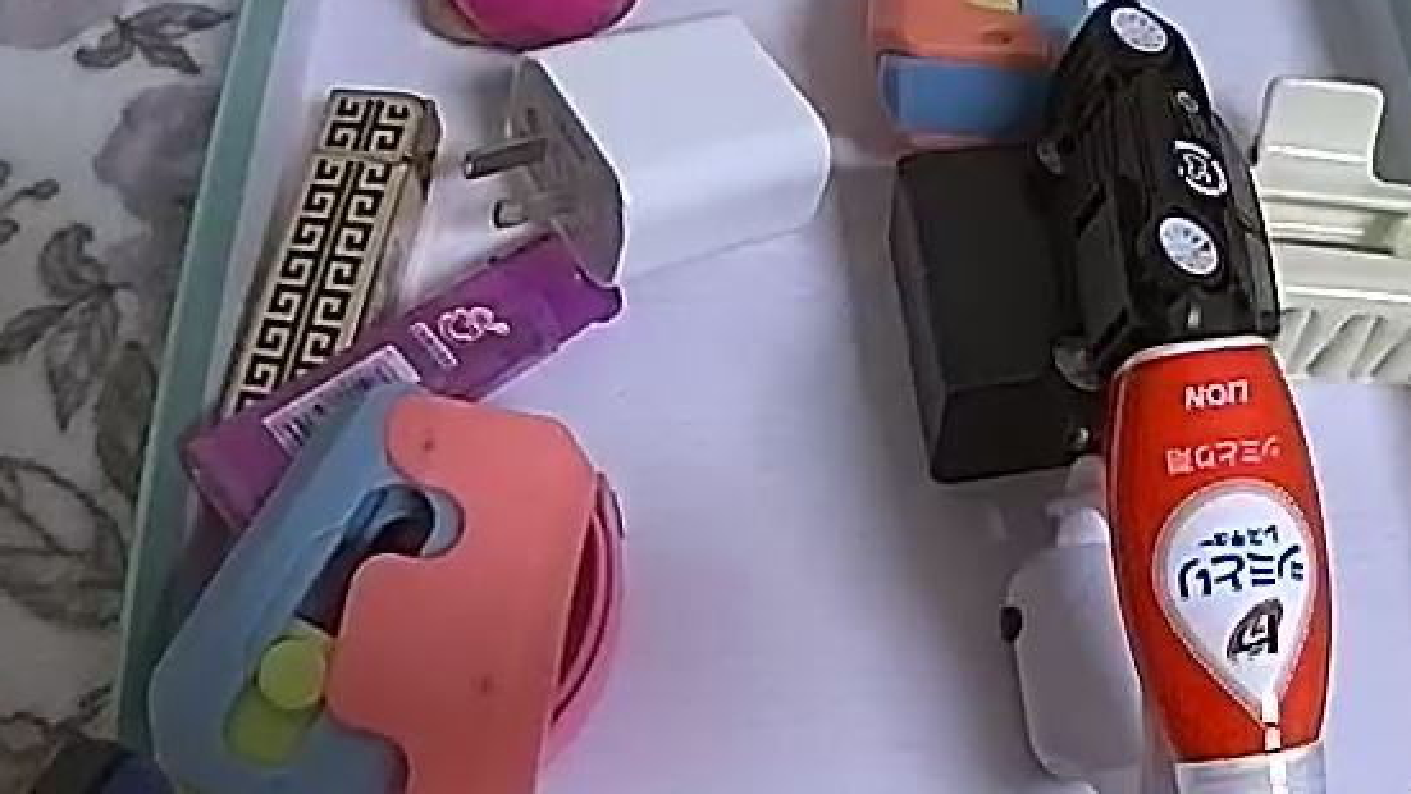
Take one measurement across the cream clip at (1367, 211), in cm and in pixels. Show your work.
Actual size ≈ 5.5 cm
Endpoints: (1350, 84), (1391, 384)
Size in the image = sqrt((1391 - 1350)^2 + (384 - 84)^2) = 303 px
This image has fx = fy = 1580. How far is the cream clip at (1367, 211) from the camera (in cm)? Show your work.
Distance from the camera = focal length * actual size / size in the image = 1580 * 5.5 / 303 = 28.7 cm
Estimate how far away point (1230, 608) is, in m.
0.186
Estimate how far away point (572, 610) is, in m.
0.243
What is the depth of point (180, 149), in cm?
30.7
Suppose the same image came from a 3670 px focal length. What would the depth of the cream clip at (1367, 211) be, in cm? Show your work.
Distance from the camera = focal length * actual size / size in the image = 3670 * 5.5 / 303 = 66.6 cm
